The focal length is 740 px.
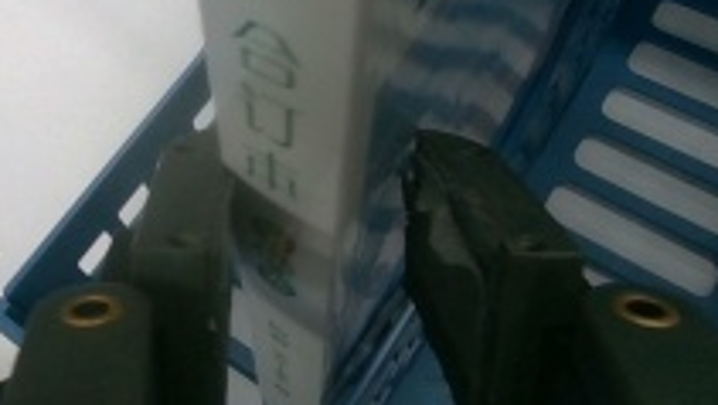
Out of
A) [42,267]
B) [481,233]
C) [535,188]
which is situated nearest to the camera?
[481,233]

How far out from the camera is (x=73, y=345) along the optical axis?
0.06m

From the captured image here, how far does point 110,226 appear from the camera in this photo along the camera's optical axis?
0.653 ft

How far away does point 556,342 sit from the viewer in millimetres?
79

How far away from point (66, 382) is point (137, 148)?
0.474 feet

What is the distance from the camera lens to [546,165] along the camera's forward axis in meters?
0.28

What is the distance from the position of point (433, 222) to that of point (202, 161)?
0.096ft

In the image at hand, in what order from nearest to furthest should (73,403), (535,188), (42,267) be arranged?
(73,403) < (42,267) < (535,188)

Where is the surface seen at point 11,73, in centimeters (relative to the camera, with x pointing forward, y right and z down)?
(30.0, -15.0, -5.6)

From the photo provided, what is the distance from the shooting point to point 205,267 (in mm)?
72

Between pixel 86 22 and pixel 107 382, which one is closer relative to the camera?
pixel 107 382

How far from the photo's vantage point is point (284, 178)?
0.08 m

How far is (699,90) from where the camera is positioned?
11.55 inches

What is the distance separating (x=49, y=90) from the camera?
0.30 meters

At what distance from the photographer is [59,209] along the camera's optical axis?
0.28 metres

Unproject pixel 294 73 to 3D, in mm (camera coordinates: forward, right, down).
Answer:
(69, -6, -12)

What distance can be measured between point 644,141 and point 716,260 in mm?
47

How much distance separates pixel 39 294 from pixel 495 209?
141 millimetres

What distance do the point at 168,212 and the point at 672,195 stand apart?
236mm

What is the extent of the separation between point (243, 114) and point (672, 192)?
233mm

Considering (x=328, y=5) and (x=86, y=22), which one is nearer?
(x=328, y=5)

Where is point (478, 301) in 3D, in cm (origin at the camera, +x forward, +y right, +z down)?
(8.0, 1.2, 1.0)
